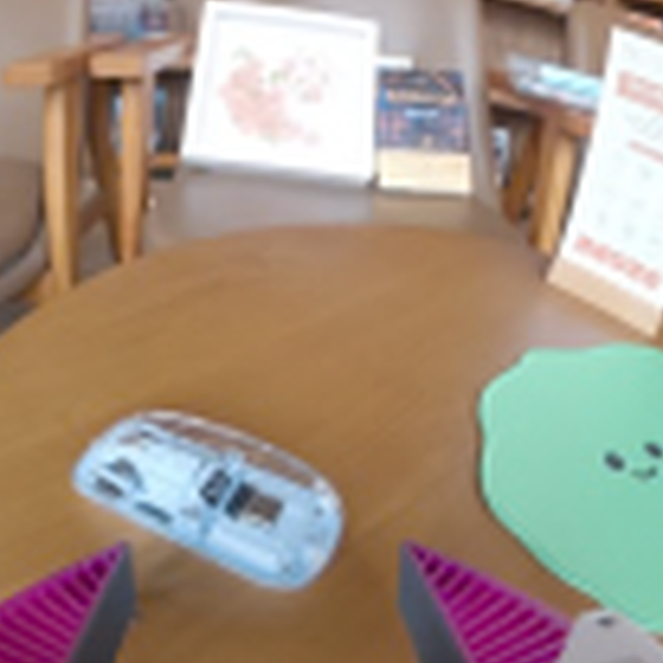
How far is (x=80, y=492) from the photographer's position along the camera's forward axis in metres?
0.22

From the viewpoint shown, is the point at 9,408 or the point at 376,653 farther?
the point at 9,408

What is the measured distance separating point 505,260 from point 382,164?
44.1 cm

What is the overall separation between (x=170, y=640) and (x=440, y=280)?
0.32 meters

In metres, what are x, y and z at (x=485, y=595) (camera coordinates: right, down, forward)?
(0.038, 0.062, 0.120)

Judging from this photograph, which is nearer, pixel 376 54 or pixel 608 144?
pixel 608 144

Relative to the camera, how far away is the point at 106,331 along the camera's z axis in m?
0.32

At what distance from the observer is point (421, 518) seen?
0.24m

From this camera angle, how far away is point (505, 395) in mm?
317

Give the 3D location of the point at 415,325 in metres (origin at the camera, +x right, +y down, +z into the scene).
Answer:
(0.055, -0.004, 0.366)

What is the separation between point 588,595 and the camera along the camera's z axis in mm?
212

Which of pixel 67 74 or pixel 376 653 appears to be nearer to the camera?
pixel 376 653

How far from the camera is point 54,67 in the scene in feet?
1.78

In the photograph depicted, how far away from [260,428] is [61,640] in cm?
17.9

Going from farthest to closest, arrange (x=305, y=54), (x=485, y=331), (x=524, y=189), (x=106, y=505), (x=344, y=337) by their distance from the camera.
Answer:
1. (x=524, y=189)
2. (x=305, y=54)
3. (x=485, y=331)
4. (x=344, y=337)
5. (x=106, y=505)

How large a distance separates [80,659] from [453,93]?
94.6cm

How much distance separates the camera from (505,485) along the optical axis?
260 mm

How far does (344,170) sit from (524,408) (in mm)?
625

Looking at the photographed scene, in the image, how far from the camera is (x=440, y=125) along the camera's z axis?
869mm

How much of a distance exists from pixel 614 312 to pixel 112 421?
15.02 inches

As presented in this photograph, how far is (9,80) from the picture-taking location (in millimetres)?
538

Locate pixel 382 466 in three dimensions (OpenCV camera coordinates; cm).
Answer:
(2.5, 6.4, 26.3)

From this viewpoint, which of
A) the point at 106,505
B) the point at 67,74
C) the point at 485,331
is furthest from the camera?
the point at 67,74
